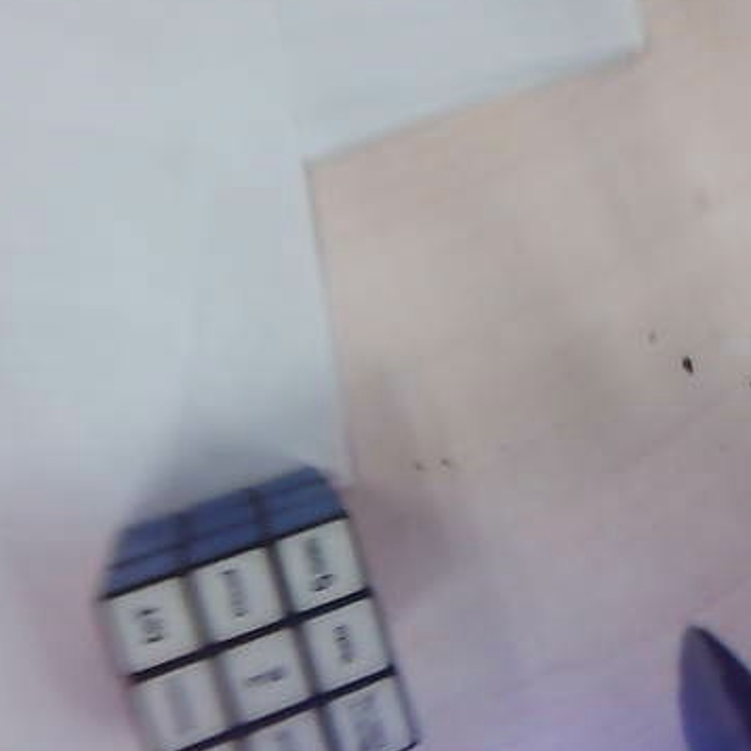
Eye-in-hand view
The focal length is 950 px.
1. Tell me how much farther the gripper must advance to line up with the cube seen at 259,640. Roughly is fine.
8 cm
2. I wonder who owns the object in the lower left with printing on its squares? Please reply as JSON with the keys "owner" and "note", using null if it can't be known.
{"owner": null, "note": "The photo can't show who owns it."}
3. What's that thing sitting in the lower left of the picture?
A Rubik's-style puzzle cube
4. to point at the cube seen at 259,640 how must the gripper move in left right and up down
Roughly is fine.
left by 2 cm, down by 10 cm
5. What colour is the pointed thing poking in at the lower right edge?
Dark bluish purple
